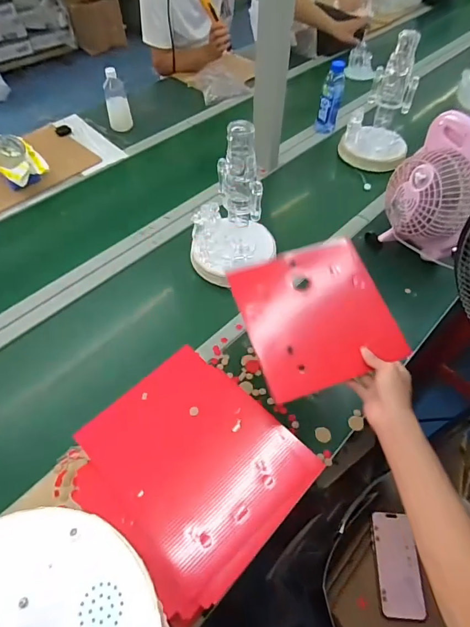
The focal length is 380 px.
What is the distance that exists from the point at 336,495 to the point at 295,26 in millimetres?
1863

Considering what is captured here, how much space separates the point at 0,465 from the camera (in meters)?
0.827

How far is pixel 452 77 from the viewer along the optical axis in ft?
4.912

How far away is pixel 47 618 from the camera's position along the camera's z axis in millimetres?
290

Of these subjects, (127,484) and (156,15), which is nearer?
(127,484)

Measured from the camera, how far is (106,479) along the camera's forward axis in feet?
1.771

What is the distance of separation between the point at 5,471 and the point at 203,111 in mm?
1329

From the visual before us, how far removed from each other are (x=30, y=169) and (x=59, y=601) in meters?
1.065

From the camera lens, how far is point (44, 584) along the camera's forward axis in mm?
303

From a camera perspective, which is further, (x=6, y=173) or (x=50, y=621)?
(x=6, y=173)

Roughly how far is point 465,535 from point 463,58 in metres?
1.725

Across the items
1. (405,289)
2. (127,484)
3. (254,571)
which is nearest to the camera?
(127,484)

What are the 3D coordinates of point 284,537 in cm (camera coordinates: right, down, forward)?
(15.2, 68.8, 117.3)

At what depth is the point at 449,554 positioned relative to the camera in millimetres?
375

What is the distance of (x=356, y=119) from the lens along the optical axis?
1.218 meters

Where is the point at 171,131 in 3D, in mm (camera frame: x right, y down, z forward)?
(-226, -651, 1366)

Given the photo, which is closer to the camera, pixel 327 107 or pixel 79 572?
pixel 79 572

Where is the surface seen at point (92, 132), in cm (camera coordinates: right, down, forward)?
(-48.0, -61.0, 128.4)

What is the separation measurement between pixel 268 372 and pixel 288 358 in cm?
3.7

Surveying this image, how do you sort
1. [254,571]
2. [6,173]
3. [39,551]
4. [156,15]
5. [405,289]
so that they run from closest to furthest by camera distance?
[39,551]
[405,289]
[6,173]
[254,571]
[156,15]

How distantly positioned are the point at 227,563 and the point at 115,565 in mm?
224

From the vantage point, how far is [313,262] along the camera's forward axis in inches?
24.70

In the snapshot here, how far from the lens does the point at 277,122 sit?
108.6 centimetres
